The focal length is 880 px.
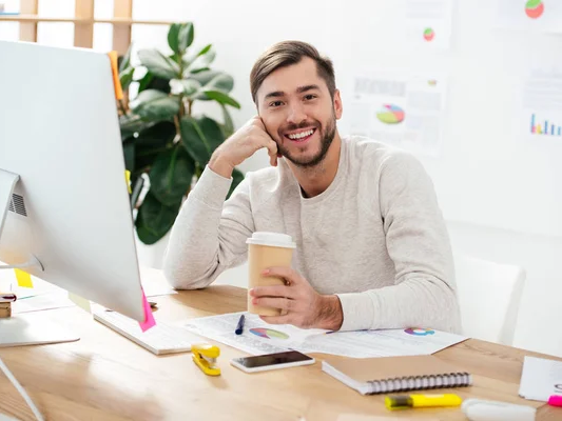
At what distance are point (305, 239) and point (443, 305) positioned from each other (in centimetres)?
47

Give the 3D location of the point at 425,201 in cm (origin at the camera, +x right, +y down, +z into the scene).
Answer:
(33, -2, 203)

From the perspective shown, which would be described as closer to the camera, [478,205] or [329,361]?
[329,361]

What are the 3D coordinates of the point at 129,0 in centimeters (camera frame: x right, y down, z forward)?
(-76, -106, 441)

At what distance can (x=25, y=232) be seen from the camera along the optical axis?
1.58 m

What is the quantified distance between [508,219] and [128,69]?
5.77ft

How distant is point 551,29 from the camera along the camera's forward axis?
3.13m

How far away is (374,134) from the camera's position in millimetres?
3636

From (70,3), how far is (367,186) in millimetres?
2642

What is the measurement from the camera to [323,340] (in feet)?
5.42

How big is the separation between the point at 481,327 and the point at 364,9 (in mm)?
1895

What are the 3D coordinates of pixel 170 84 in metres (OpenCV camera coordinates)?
(-0.52, -0.59, 4.14)

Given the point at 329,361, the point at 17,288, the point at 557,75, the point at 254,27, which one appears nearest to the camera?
the point at 329,361

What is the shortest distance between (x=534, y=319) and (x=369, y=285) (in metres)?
1.44

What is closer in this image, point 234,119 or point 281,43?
point 281,43

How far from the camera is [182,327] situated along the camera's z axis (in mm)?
1713

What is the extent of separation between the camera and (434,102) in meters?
3.45

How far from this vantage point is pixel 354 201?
217 cm

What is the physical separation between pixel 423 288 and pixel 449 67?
1753 mm

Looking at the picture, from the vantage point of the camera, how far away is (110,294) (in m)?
1.42

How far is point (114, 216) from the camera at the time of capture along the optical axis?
4.31 ft

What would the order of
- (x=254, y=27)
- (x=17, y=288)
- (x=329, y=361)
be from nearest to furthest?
1. (x=329, y=361)
2. (x=17, y=288)
3. (x=254, y=27)

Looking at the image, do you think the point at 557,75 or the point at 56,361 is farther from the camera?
the point at 557,75
